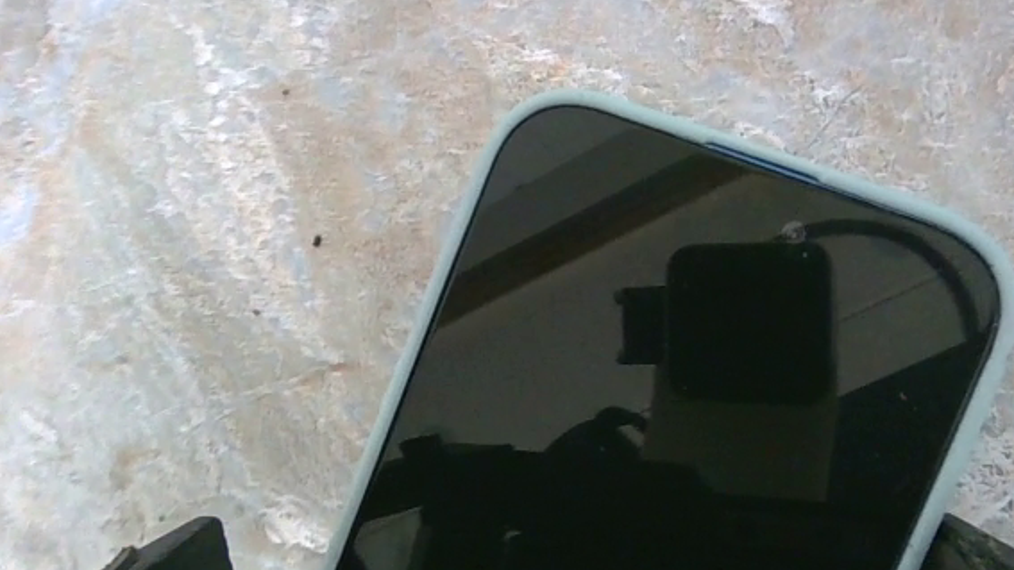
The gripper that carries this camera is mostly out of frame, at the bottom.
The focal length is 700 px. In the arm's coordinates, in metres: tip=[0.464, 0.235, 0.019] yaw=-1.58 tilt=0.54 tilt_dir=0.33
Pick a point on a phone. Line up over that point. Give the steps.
Phone: at (659, 461)
Spot straight below the gripper: (579, 545)
Gap right in the picture ≈ 0.012 m
Gap up in the picture ≈ 0.012 m
Picture right, in the arm's axes = (cos(yaw), sin(yaw)) = (cos(-1.58), sin(-1.58)) = (-0.009, -1.000)
Picture up, in the arm's axes = (-sin(yaw), cos(yaw)) = (1.000, -0.009)
Move = gap right × picture right + gap up × picture up = 0.012 × (-0.009, -1.000) + 0.012 × (1.000, -0.009) = (0.012, -0.012) m
Goal = tip + move = (0.464, 0.235) + (0.012, -0.012) = (0.476, 0.223) m
Distance to move = √(0.012² + (-0.012)²) = 0.017 m
Already lined up (within 0.02 m)? 0.017 < 0.02, so yes
